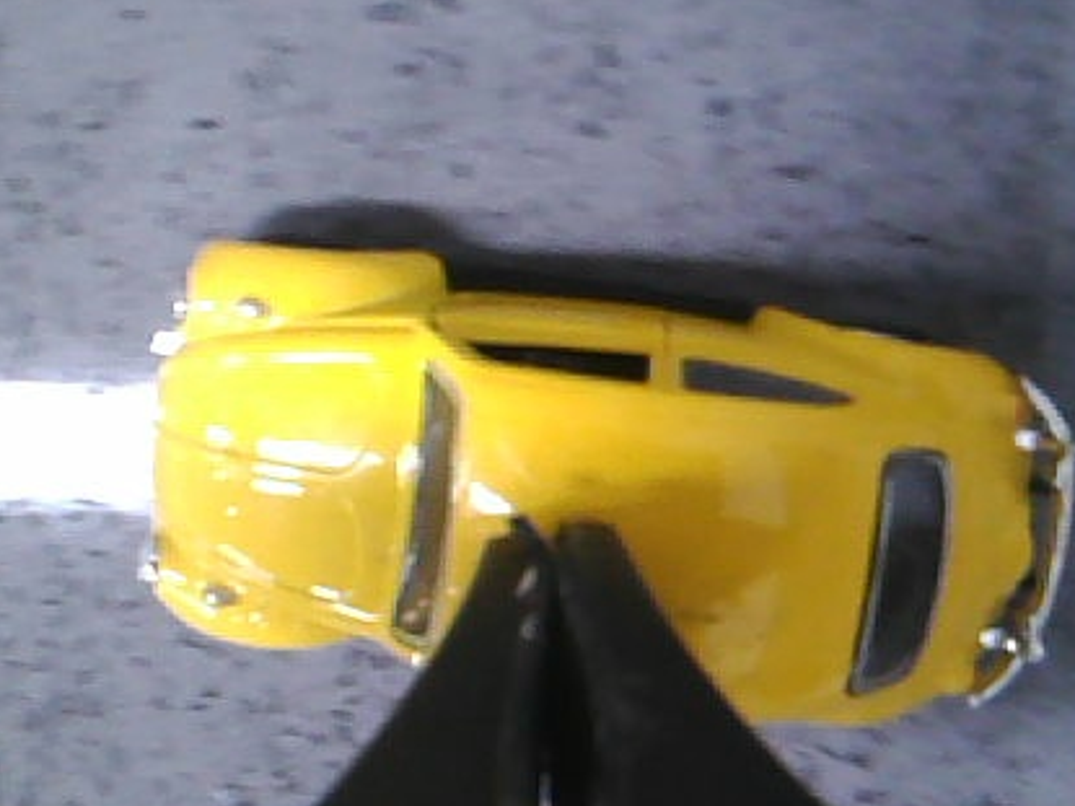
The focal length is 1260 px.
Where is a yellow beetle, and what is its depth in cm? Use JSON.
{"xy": [837, 504], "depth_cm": 12.6}
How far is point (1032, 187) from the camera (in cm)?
15.3
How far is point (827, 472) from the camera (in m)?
0.13
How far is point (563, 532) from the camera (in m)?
0.12
